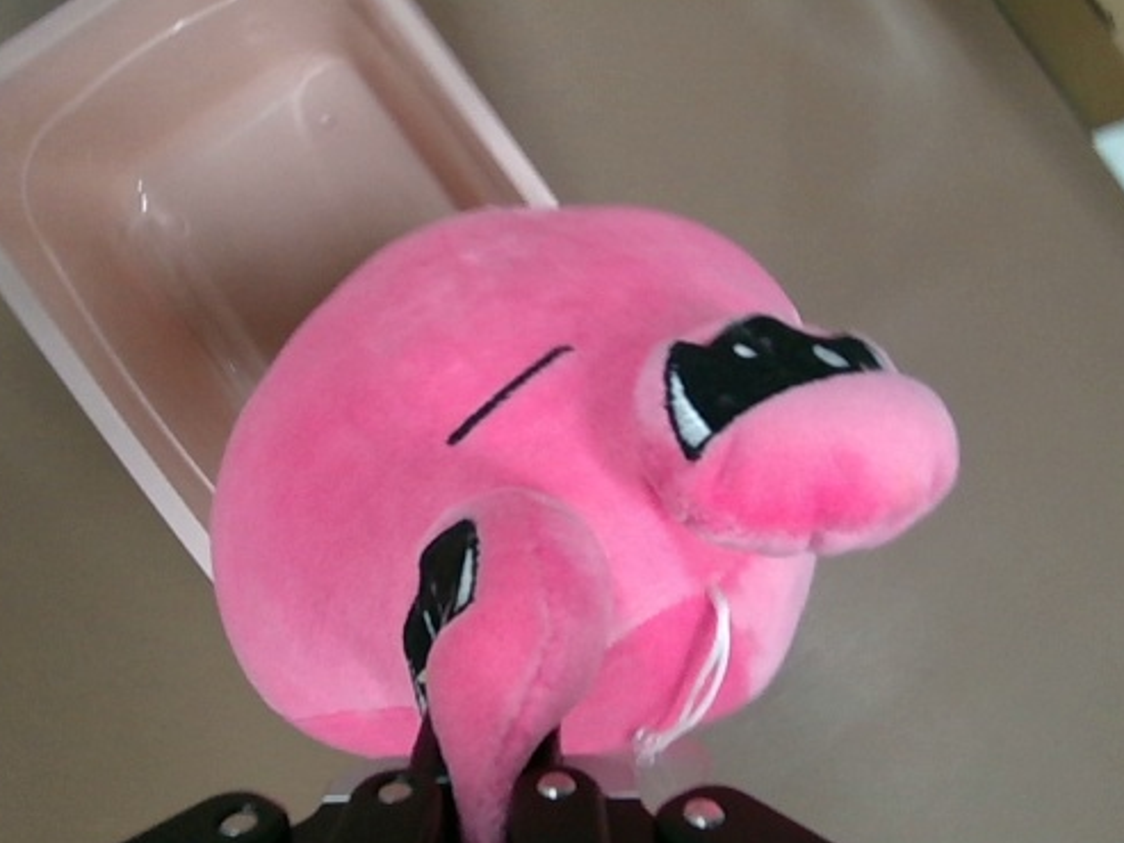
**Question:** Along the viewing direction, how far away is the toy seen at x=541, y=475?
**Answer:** The camera is 17.9 cm from the toy seen at x=541, y=475.

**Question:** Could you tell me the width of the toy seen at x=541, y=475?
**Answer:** About 14.3 cm across.

